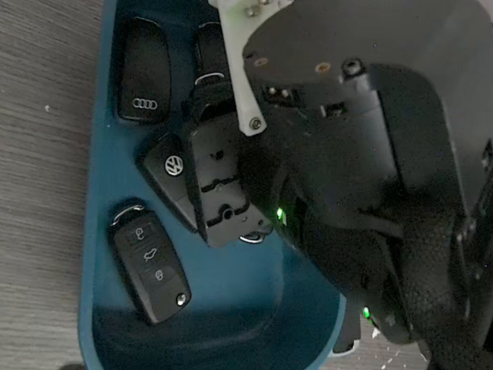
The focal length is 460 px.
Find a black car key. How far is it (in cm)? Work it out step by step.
Pixel: (143, 250)
Endpoints: (123, 208), (173, 316)
Span in the image = sqrt((173 - 123)^2 + (316 - 208)^2) = 119 px
Actual span ≈ 7.1 cm
Depth = focal length * actual span / span in the image = 460 * 7.1 / 119 = 27.4 cm
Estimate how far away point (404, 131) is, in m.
0.117
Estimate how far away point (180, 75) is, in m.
0.332
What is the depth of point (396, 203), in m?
0.134
